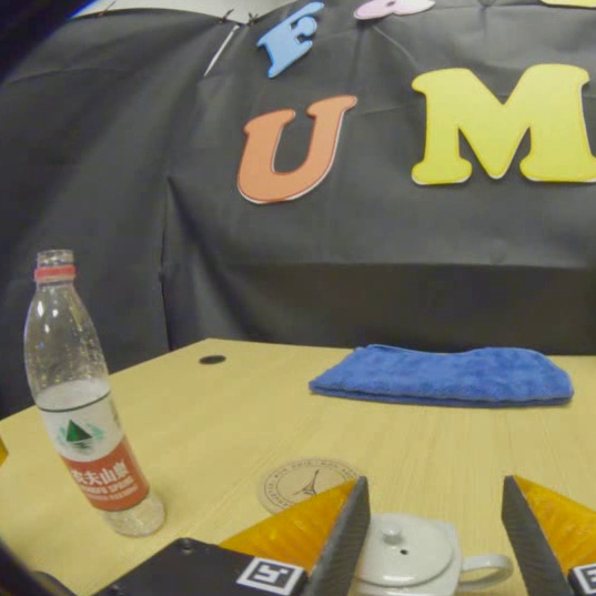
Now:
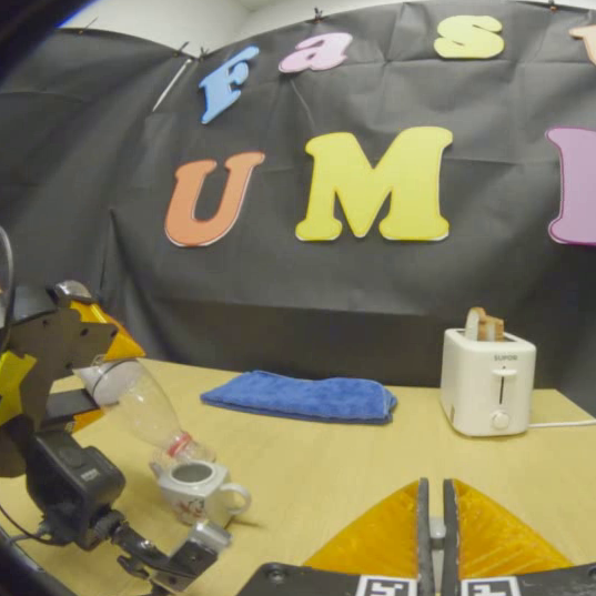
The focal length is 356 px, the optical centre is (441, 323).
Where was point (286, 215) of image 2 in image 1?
[397, 158]
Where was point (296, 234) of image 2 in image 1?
[413, 178]
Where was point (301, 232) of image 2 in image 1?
[419, 175]
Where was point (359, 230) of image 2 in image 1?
[494, 170]
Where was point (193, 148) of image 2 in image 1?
[263, 101]
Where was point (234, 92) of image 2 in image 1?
[304, 43]
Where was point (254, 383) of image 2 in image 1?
[378, 361]
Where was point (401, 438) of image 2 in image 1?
[595, 421]
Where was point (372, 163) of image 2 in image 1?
[500, 99]
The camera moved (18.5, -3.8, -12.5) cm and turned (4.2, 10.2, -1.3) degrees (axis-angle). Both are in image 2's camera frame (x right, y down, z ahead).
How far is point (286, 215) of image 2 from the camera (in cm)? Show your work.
In image 1: (397, 158)
Lens distortion: too large to triangulate
Estimated depth ≈ 78.0 cm
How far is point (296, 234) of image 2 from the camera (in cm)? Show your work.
In image 1: (413, 178)
Lens distortion: too large to triangulate
Estimated depth ≈ 78.2 cm
